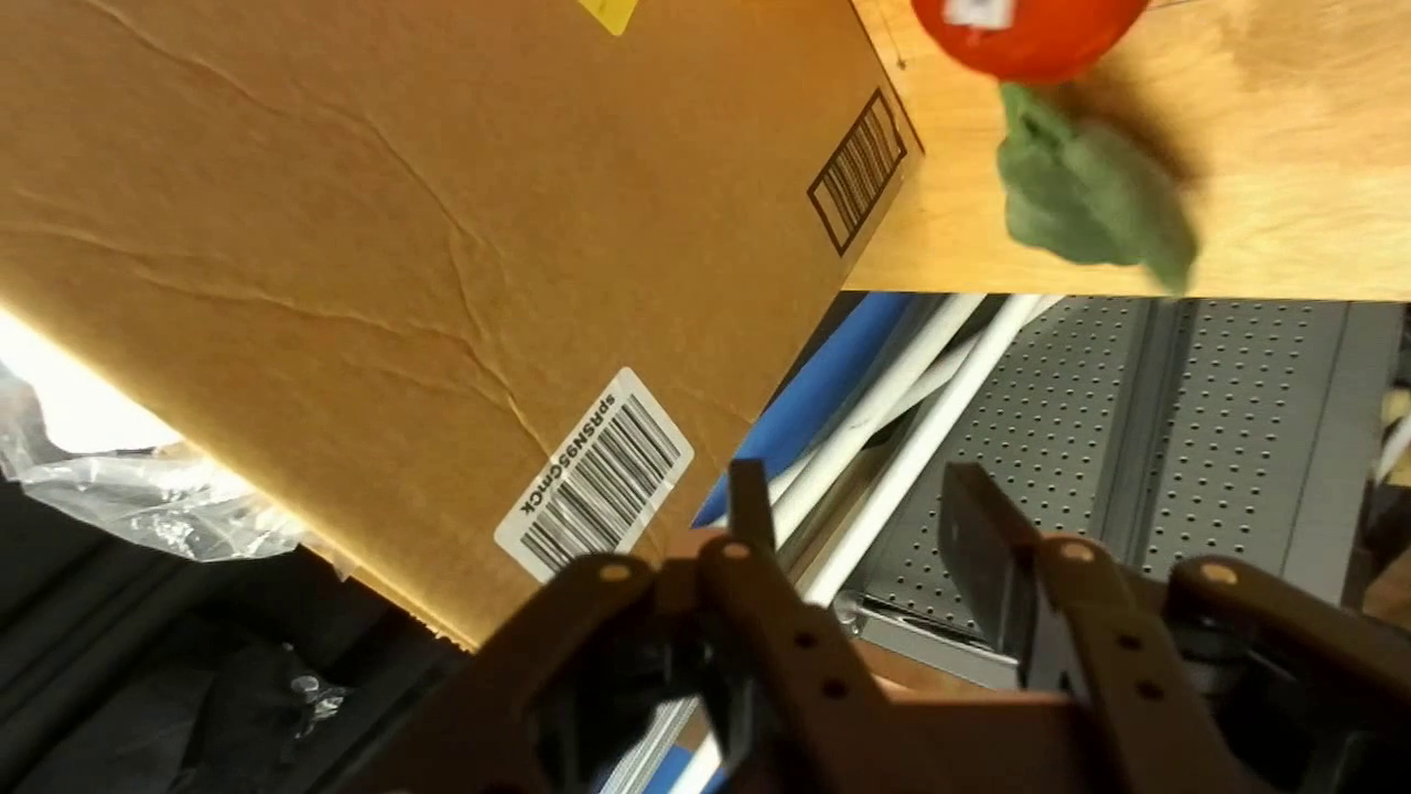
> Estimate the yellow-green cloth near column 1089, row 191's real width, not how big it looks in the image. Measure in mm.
88 mm
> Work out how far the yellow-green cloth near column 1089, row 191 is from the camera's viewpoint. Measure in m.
0.343 m
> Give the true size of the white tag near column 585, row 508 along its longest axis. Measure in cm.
7.5 cm
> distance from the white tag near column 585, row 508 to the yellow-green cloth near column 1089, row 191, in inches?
9.8 in
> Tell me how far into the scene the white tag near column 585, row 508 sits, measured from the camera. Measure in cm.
27.9 cm
